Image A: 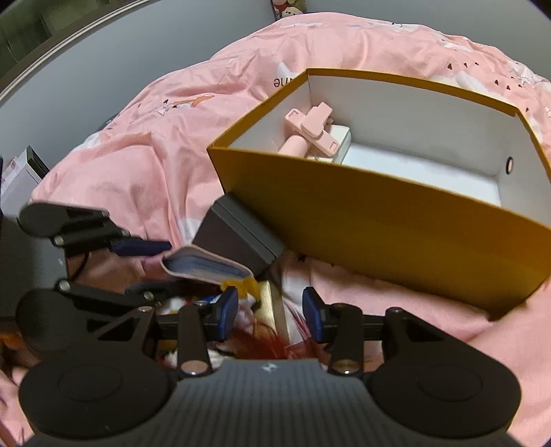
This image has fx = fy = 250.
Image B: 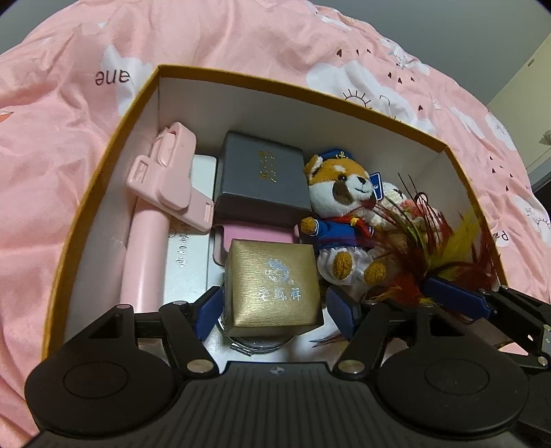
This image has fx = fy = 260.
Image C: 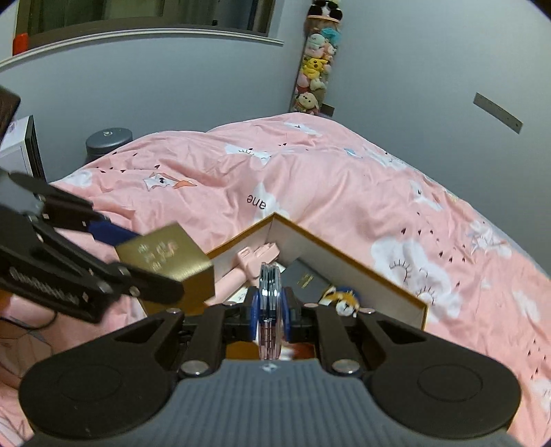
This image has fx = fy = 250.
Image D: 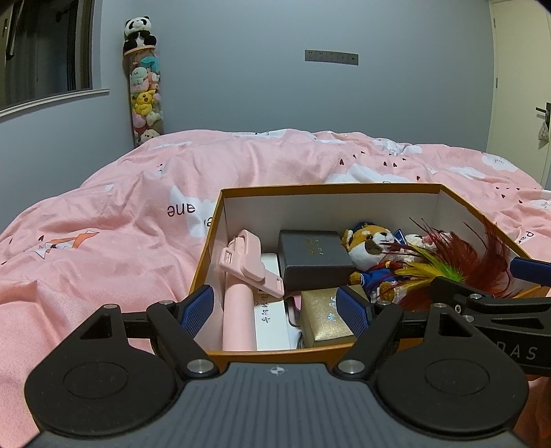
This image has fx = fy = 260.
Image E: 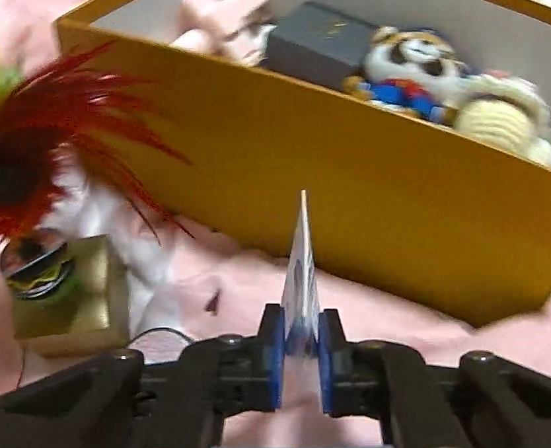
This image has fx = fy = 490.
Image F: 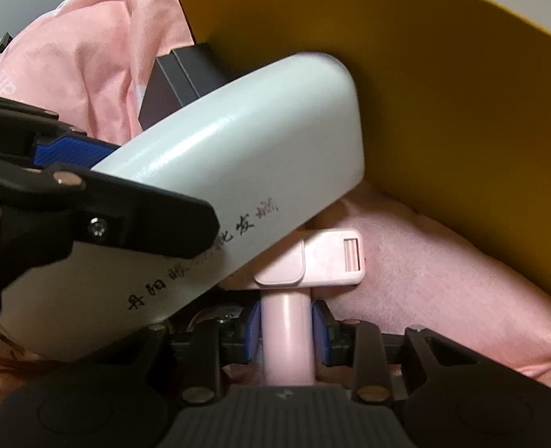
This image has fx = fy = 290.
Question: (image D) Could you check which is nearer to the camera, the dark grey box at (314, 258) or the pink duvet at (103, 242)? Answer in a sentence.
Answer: Checking the dark grey box at (314, 258) against the pink duvet at (103, 242), the one with less depth is the dark grey box.

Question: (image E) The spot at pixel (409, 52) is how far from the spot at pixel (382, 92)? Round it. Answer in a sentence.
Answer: The actual distance between the spot at pixel (382, 92) and the spot at pixel (409, 52) is close to 0.04 m.

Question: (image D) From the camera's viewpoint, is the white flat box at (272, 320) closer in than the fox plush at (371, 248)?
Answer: yes

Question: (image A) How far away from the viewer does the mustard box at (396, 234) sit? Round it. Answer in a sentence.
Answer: Looking through the camera, the mustard box at (396, 234) is about 0.17 m away.

